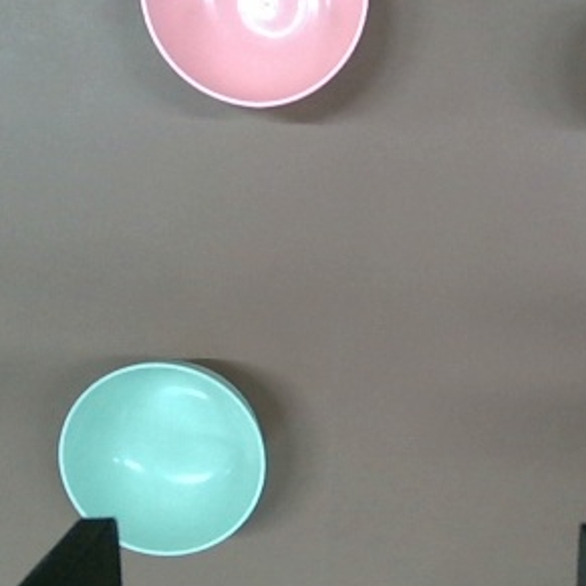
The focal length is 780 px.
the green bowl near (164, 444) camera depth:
55.7 cm
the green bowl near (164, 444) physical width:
13.4 cm
